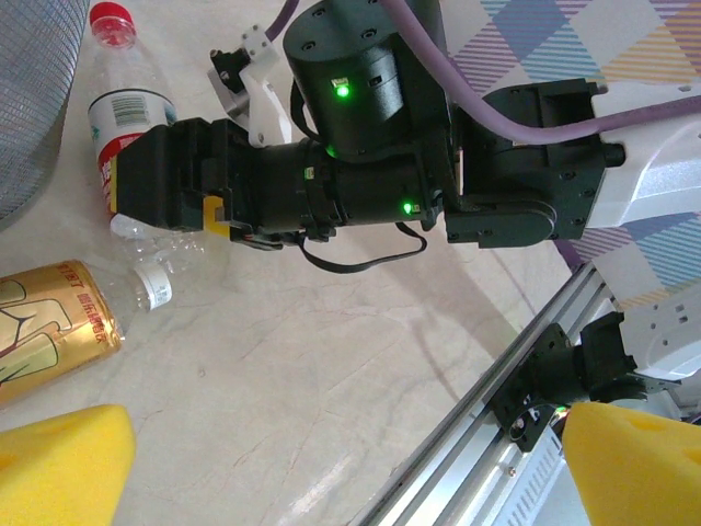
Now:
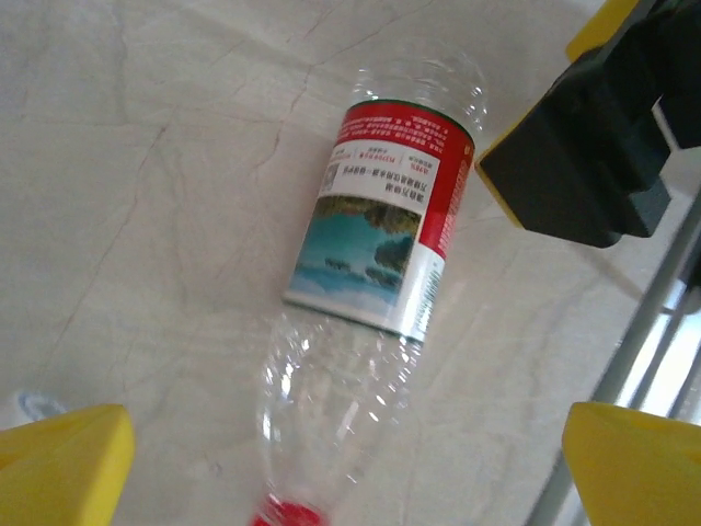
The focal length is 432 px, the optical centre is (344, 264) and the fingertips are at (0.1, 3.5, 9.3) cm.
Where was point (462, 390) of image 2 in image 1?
[349, 401]
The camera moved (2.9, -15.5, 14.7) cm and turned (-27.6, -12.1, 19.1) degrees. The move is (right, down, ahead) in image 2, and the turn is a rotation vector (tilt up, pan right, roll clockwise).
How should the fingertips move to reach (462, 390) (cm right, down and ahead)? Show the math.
In image 1: (349, 401)
Lens distortion: small
Without the rotation = (349, 401) rotated by (27.6, 12.1, -19.1) degrees = (451, 167)
Disparity in y = 167 - 390 = -223 px
Pixels from centre = 167 - 264 = -97 px
Depth = (focal length · move down - pixels from centre · move ahead) / disparity = (432 · (-15.5) - (-97) · 14.7) / (-223) = (-6696 - (-1425.9)) / (-223) = -5270.1 / (-223) = 23.6 cm
Right of the camera = (x - centre x) · depth / focal length = (462 - 344) · 23.6 / 432 = 6.4 cm
Down from the camera = (y - centre y) · depth / focal length = (390 - 264) · 23.6 / 432 = 6.9 cm
From the fingertips = (right, down, depth) - fingertips = (6.4, 6.9, 23.6) - (0.1, 3.5, 9.3) = (6.3, 3.4, 14.3) cm
Between the fingers? no
